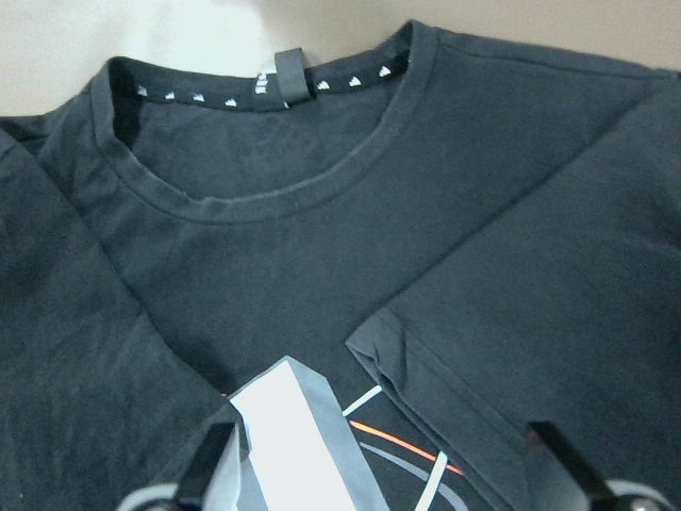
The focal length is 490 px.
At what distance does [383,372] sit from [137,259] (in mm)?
170

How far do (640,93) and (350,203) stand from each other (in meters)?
0.18

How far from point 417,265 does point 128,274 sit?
6.83 inches

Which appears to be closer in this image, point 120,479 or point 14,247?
point 120,479

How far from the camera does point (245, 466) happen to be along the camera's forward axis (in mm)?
235

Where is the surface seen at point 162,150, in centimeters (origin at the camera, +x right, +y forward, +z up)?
(-12.5, 34.4, 7.2)

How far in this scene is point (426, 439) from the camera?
9.28 inches

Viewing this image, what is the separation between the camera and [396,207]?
0.28m

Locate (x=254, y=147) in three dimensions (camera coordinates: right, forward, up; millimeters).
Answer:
(-58, 327, 71)

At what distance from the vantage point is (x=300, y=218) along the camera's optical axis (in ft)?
0.96

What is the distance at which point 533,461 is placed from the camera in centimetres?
13.0

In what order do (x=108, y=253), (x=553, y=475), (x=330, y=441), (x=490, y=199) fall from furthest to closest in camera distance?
(x=108, y=253) → (x=490, y=199) → (x=330, y=441) → (x=553, y=475)

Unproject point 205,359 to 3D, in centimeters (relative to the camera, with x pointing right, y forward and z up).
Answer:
(-7.5, 27.3, -5.8)

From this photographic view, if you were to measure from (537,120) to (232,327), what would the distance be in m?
0.21

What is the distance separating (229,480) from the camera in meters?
0.12

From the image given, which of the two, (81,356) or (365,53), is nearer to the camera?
(81,356)

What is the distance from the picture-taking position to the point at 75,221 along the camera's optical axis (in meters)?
0.33

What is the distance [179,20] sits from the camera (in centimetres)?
39.7

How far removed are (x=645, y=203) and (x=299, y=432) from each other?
0.21m

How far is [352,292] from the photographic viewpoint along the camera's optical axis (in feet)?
0.88

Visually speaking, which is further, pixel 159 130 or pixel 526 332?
pixel 159 130

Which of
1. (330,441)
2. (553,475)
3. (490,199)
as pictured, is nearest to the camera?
(553,475)

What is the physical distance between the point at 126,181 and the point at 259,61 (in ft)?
0.42
